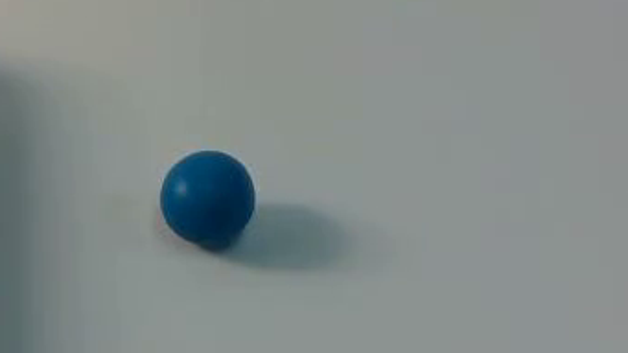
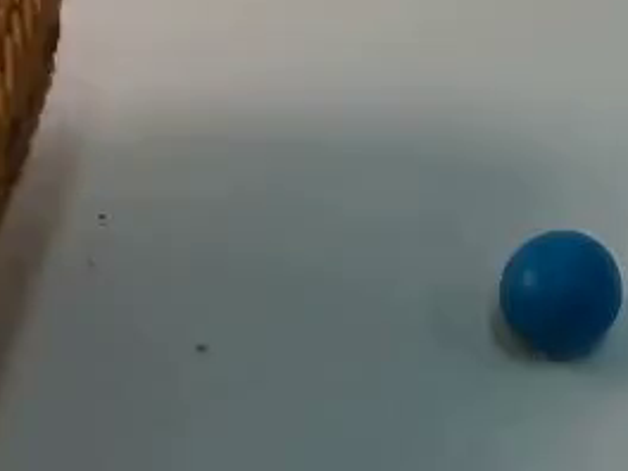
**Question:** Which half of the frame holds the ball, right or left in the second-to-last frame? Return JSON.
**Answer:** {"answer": "left"}

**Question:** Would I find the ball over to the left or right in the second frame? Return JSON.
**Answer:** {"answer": "right"}

